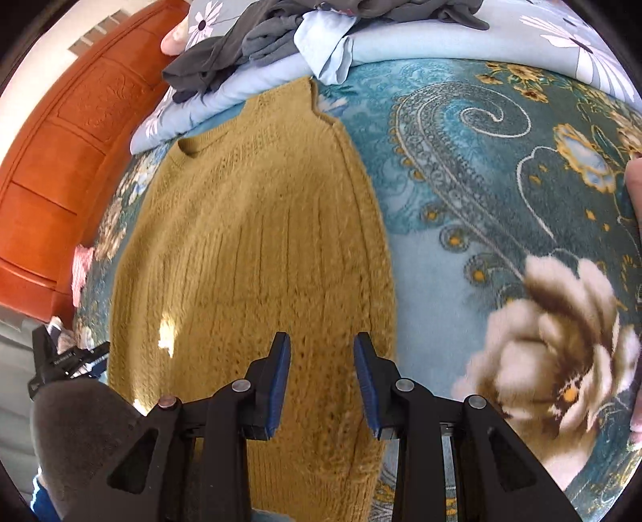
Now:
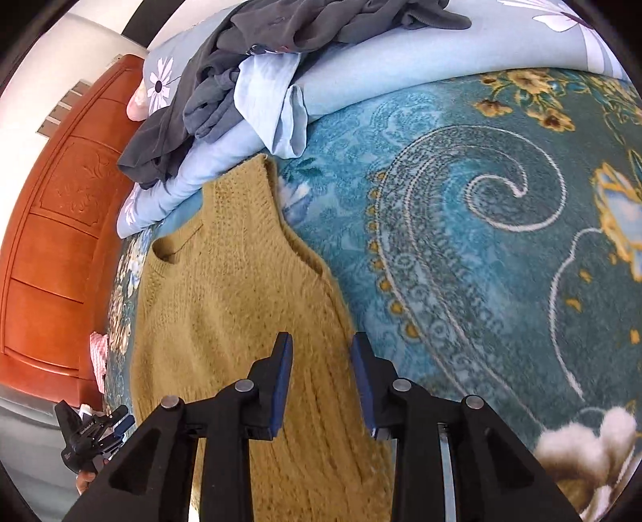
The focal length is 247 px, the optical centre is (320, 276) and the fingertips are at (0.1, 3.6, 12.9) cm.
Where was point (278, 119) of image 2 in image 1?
[328, 56]
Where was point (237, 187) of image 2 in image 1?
[280, 97]
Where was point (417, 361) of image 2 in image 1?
[422, 192]
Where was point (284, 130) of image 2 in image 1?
[331, 65]
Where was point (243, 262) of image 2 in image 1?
[272, 147]
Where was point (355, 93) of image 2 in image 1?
[391, 53]
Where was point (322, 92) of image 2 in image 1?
[367, 46]
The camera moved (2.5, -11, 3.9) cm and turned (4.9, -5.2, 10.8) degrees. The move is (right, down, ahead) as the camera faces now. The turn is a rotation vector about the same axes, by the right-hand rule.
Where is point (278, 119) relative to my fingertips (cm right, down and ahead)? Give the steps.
Match in image 1: (328, 56)
Lens distortion: too large to triangulate
Depth ≈ 22.1 cm
Right of the camera ≈ -4.5 cm
Down from the camera ≈ -16.7 cm
From the fingertips = (right, down, depth) - fingertips = (-4.5, -16.7, 22.1) - (0.1, 3.6, 12.9) = (-4.6, -20.3, 9.2) cm
Is that point where the fingertips would close? no
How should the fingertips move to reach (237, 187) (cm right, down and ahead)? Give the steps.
Match in image 1: (280, 97)
Lens distortion: too large to triangulate
Depth ≈ 25.7 cm
Right of the camera ≈ -9.4 cm
Down from the camera ≈ -10.2 cm
From the fingertips = (right, down, depth) - fingertips = (-9.4, -10.2, 25.7) - (0.1, 3.6, 12.9) = (-9.5, -13.8, 12.8) cm
Is that point where the fingertips would close? no
